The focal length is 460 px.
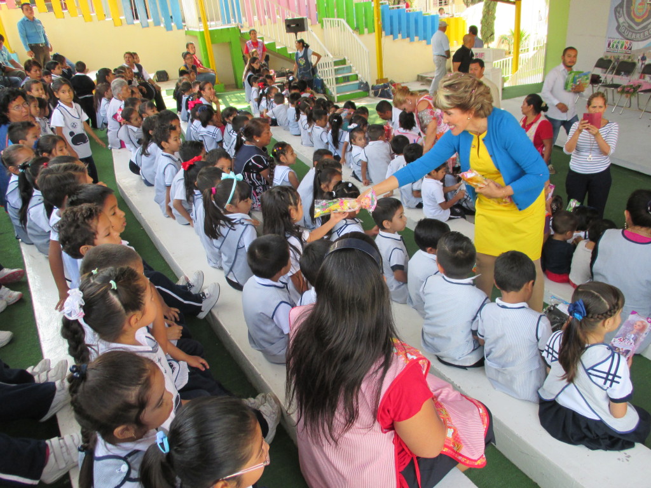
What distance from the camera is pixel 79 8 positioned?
1195 cm

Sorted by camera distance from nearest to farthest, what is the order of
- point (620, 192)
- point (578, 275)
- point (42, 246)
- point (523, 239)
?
point (523, 239)
point (578, 275)
point (42, 246)
point (620, 192)

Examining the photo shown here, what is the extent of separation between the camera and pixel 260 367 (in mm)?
2490

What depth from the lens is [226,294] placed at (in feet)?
10.6

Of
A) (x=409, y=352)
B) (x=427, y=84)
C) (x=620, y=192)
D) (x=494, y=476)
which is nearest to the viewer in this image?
(x=409, y=352)

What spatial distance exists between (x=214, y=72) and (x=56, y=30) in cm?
458

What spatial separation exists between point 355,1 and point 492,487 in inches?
476

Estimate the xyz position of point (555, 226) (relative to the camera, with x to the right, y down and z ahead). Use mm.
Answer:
(1576, -120, 3135)

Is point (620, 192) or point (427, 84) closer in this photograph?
point (620, 192)

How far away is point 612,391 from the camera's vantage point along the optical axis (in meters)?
1.69

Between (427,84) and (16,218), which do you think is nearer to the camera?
(16,218)

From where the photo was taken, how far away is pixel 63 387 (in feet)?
7.76

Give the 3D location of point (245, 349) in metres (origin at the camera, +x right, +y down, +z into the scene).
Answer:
(-0.47, 0.61, 2.65)

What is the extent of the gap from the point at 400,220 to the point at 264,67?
292 inches

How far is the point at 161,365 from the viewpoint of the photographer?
76.3 inches

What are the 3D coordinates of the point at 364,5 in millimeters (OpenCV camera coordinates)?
(918, -5606, 10734)

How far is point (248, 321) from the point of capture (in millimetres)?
2404

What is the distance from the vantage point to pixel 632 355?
2.34 metres

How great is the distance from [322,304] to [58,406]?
181 centimetres

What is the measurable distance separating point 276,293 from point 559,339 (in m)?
1.29

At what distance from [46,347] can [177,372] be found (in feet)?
3.93

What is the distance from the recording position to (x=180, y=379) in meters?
2.17

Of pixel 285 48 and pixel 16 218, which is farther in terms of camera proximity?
pixel 285 48
